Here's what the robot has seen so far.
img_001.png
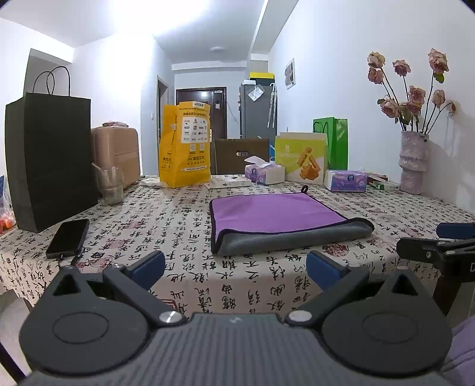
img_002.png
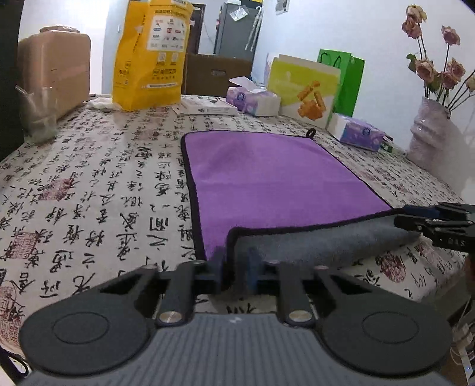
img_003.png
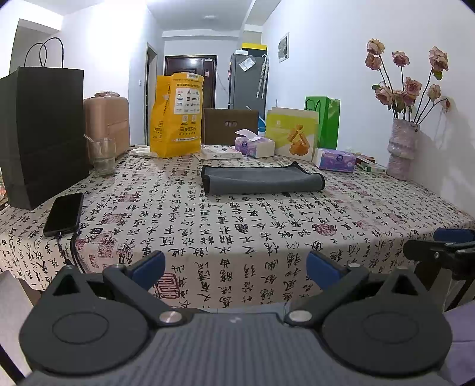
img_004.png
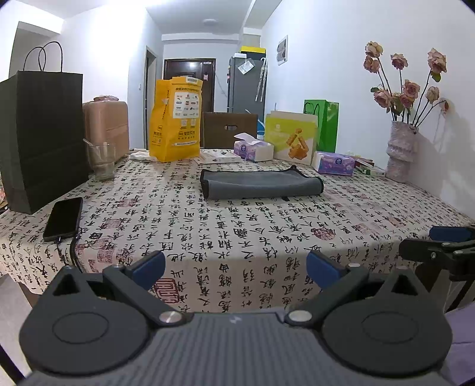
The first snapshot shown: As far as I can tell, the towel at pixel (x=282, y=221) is 44.0 cm from the camera.
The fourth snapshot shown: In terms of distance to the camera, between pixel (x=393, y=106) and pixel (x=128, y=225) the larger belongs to pixel (x=393, y=106).
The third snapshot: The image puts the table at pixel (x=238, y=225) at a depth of 36.1 cm.
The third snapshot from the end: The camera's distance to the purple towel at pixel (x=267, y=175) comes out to 29.1 cm.
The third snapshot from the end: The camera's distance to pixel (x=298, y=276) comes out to 8.6 cm.
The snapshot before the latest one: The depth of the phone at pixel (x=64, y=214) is 32.5 cm.
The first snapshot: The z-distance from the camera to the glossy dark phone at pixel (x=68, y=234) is 34.1 cm.
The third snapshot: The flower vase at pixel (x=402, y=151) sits 66.2 cm from the camera.
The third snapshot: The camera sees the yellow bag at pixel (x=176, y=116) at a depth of 70.6 cm.
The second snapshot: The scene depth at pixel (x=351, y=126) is 49.0 cm.
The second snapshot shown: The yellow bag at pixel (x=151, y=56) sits 41.8 cm from the camera.
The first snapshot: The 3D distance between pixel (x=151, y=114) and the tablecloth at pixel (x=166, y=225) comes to 333.1 cm.
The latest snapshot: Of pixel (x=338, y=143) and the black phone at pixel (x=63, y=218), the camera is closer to the black phone at pixel (x=63, y=218).
